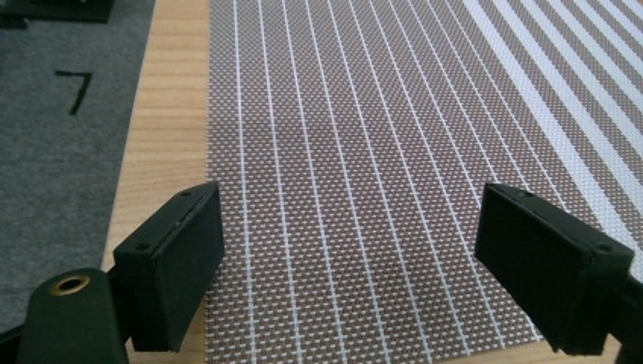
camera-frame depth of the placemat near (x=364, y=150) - 13.4 cm
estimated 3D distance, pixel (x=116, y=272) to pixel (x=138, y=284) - 0.6 cm
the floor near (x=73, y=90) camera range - 90.7 cm
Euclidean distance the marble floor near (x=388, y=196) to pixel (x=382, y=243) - Not in frame
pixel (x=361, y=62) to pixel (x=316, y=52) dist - 2.3 cm
